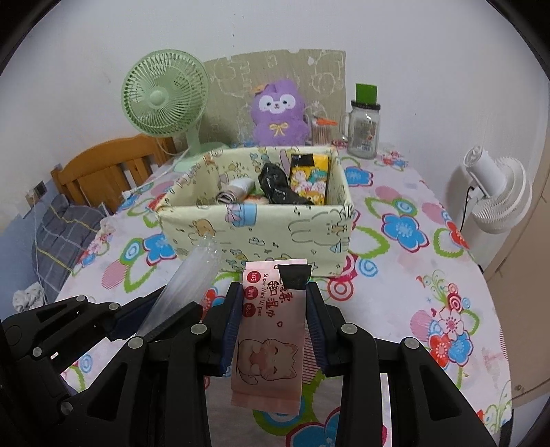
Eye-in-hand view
**Is the wooden chair @ column 106, row 169 at a shallower depth than the green fan @ column 165, row 97? Reply YES or NO.**
NO

**What's the distance to the rolled cloth @ column 233, row 192 from the camera position? In millimeters, please.**
It's 233 mm away.

**camera distance: the black bag @ column 275, row 182 less than the green lid @ column 366, row 94? Reply YES or NO.**
YES

